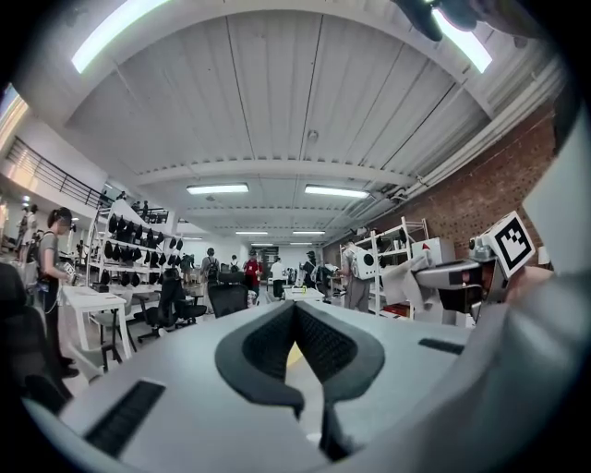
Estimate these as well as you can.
Tell me if pixel (355, 179) is nearer to the camera than 140 cm.
=> nope
depth of pixel (300, 294)
Roughly is fine.
=> 220 cm
Measured from the camera, is pixel (202, 211) farther than pixel (287, 170)?
=> yep
Estimate the distance from the camera to pixel (298, 292). Roughly is fine.
=> 230 cm
Judge whether pixel (235, 243) lies more than 800 cm away from the camera.
=> nope
What distance is pixel (332, 151) from the camera at? Roughly is fine.
=> 191 cm
